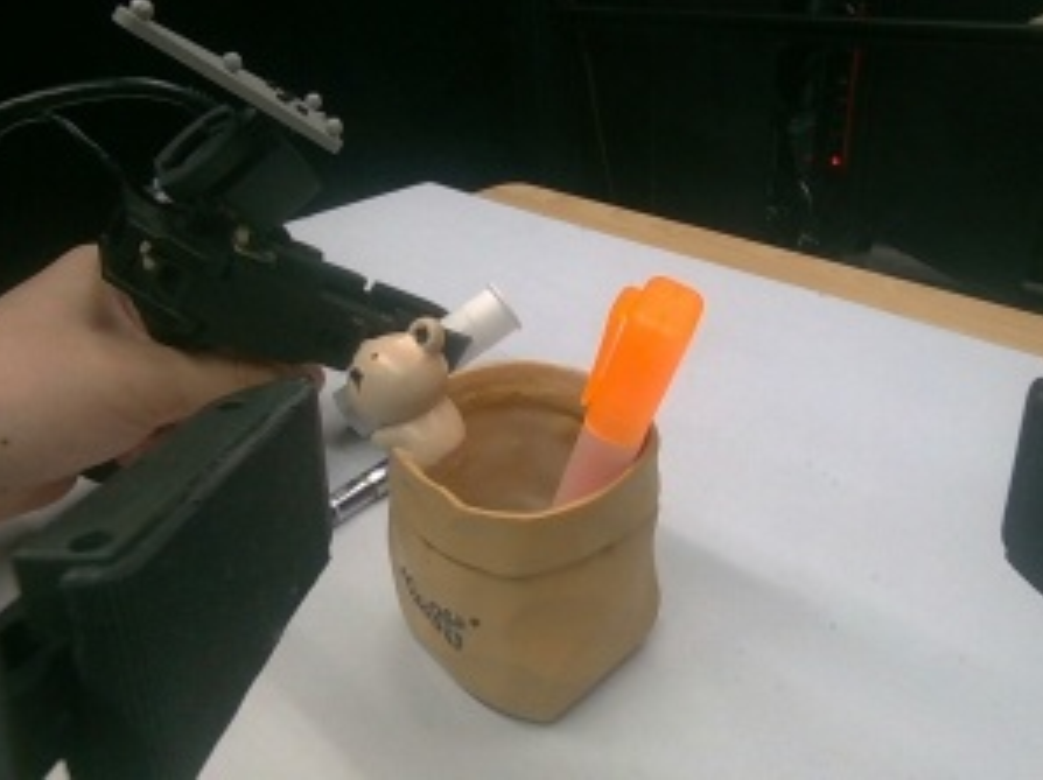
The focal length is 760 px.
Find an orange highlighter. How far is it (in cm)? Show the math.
Location: (656, 313)
Endpoints: (589, 382), (657, 410)
Apparent size = sqrt((657 - 589)^2 + (410 - 382)^2) = 74 px
Actual size ≈ 1.8 cm
Distance from the camera = focal length * actual size / apparent size = 760 * 1.8 / 74 = 18.5 cm
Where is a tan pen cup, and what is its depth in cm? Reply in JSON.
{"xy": [526, 578], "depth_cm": 18.6}
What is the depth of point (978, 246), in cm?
174.6
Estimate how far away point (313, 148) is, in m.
1.185
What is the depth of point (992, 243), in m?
1.708
